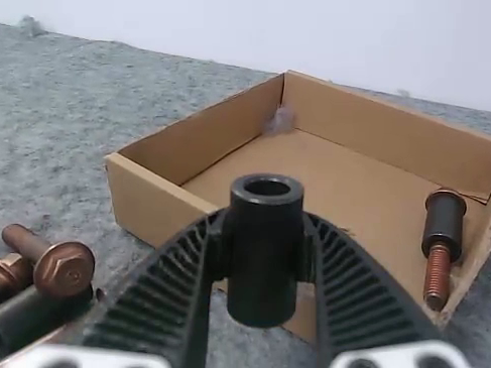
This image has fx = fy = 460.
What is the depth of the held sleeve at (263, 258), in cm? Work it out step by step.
Real size ≈ 3.9 cm
Opposite edges: (261, 327), (266, 174)
Size in pixels = √((266 − 261)² + (327 − 174)²) = 153 px
Distance = focal length × real size ÷ size in pixels = 460 × 3.9 ÷ 153 = 11.7 cm
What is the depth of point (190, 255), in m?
0.106
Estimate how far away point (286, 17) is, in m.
0.425
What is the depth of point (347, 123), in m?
0.291
